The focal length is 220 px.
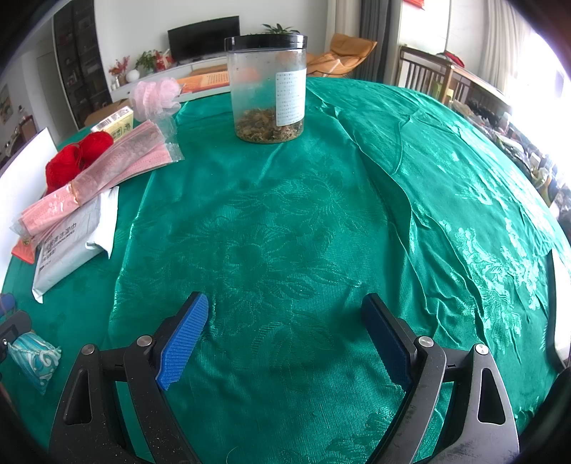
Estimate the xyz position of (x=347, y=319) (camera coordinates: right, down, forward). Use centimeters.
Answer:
(3.6, 4.6, 11.1)

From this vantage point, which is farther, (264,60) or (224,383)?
(264,60)

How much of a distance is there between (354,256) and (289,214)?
55 mm

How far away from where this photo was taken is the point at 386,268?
0.130m

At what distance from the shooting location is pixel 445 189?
0.182m

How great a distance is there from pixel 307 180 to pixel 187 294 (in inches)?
5.10

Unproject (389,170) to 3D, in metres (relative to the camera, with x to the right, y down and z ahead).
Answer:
(0.106, -0.066, 0.194)

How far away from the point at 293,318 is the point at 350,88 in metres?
0.488

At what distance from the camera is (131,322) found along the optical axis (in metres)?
0.106

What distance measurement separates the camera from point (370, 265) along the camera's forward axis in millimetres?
131

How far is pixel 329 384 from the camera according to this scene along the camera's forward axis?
9.0cm

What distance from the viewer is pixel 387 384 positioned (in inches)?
3.40

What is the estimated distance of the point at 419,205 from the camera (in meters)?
0.166

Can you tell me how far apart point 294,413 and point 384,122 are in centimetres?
35.3

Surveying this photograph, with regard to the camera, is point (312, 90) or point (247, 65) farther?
point (312, 90)

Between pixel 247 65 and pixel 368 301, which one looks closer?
pixel 368 301

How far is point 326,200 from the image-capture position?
0.549 ft

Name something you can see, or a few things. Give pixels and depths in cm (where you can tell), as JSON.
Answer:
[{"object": "small carton", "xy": [116, 123], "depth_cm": 22.8}, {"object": "black lid", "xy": [267, 42]}]
